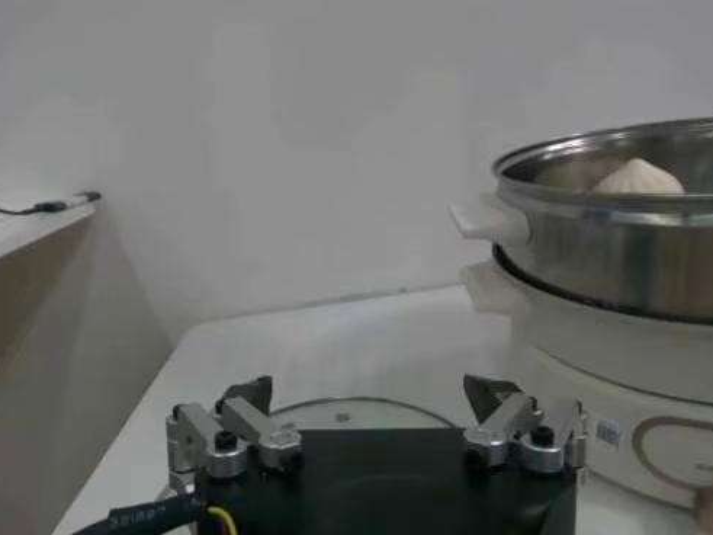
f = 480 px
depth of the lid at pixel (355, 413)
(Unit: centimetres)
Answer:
45.6 centimeters
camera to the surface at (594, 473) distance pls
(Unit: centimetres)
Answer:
35.7 centimeters
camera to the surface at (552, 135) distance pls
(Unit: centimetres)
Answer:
65.0 centimeters
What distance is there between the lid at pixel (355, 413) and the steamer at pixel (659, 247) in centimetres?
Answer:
29.7 centimeters
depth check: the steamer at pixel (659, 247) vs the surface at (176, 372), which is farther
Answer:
the surface at (176, 372)
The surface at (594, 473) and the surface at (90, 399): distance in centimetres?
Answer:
75.8 centimeters
